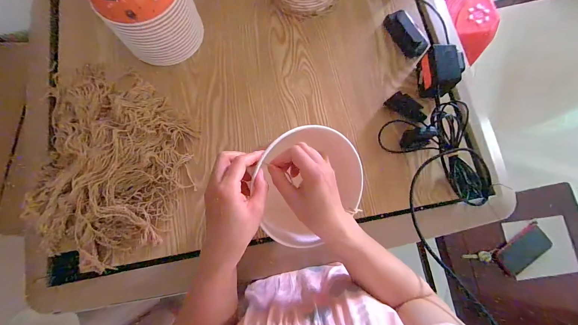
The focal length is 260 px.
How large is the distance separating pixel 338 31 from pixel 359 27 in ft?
0.16

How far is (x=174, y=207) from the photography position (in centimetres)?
49.1

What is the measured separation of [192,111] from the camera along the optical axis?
0.54 meters

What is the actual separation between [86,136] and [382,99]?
1.819ft

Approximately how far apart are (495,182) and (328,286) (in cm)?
39.0

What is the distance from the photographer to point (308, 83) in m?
0.55

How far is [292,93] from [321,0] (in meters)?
0.22

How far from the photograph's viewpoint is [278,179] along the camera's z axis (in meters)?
0.33

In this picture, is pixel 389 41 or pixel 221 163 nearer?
pixel 221 163

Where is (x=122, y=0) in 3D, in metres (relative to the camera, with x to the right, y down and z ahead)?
(-0.256, -0.250, 0.405)

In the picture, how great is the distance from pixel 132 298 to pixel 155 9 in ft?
2.36

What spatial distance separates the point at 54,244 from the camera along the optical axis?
46.0cm

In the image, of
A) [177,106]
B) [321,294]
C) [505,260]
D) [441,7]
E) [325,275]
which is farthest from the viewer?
[505,260]

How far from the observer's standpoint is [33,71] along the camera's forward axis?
533 mm

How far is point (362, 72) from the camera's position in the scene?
0.56 m

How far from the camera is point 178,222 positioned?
48.9cm

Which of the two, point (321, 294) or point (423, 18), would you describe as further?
point (423, 18)

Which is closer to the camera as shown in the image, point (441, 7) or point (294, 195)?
point (294, 195)

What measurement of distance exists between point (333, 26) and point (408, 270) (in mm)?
513

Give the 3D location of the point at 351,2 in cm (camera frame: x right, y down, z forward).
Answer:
(14.5, -36.9, 60.6)

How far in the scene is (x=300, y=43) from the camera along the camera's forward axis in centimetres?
57.5

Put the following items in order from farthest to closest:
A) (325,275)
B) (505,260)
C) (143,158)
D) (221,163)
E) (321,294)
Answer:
1. (505,260)
2. (143,158)
3. (325,275)
4. (321,294)
5. (221,163)

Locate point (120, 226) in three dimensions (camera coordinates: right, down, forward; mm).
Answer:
(-298, 112, 464)
